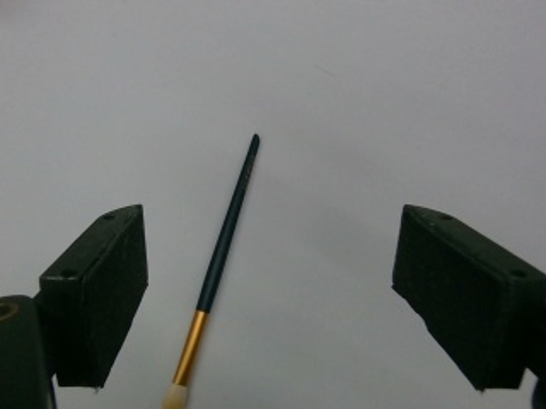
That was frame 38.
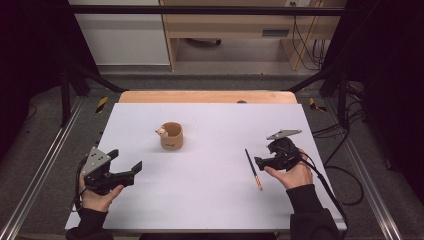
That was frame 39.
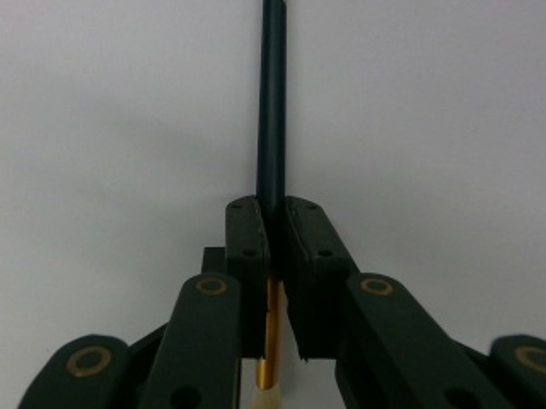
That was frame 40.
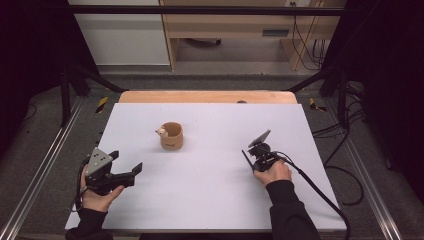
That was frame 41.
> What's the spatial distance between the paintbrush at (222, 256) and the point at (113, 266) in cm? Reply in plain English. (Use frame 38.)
Between the paintbrush at (222, 256) and the point at (113, 266), the distance is 12.3 cm.
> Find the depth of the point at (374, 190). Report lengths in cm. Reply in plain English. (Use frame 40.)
From the lens, the point at (374, 190) is about 11.2 cm away.
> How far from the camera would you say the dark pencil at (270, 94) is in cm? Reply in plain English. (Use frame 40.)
From where the picture was taken, the dark pencil at (270, 94) is about 9.8 cm away.
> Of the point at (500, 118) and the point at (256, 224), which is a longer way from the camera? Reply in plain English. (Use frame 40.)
Comparing the point at (256, 224) and the point at (500, 118), the more distant object is the point at (500, 118).
